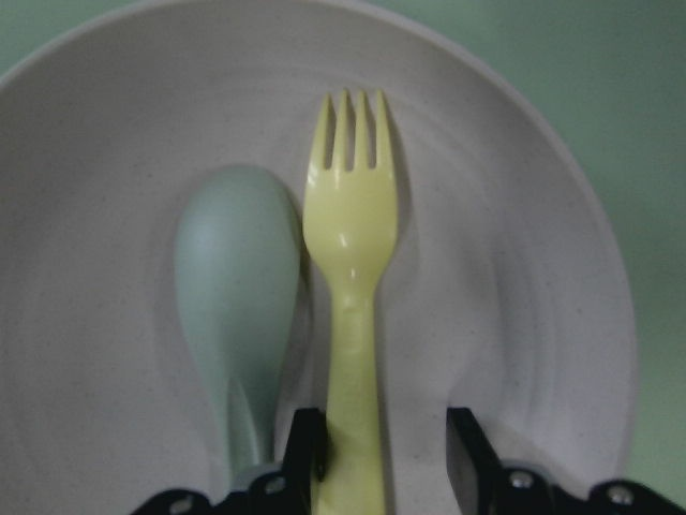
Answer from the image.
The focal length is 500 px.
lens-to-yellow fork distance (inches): 6
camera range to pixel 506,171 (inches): 6
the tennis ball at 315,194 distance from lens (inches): Tennis ball not visible.
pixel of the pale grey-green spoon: 236,278
